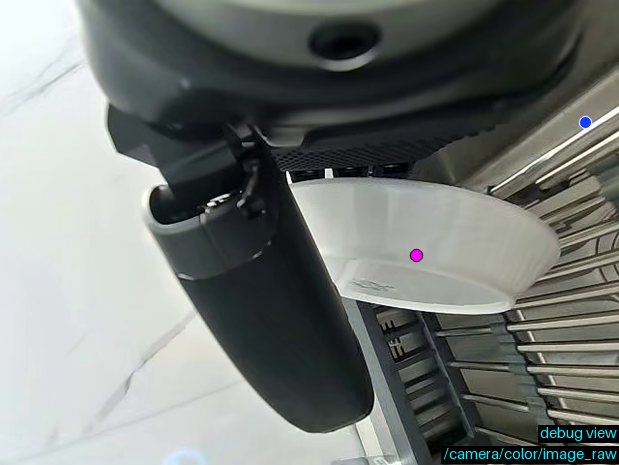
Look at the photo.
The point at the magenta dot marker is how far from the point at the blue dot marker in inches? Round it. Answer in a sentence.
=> The segment joining the point at the blue dot marker and the point at the magenta dot marker has a length of 5 inches.
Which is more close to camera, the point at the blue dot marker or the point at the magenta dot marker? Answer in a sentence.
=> Between the point at the blue dot marker and the point at the magenta dot marker, the one that comes first in depth is the point at the magenta dot marker.
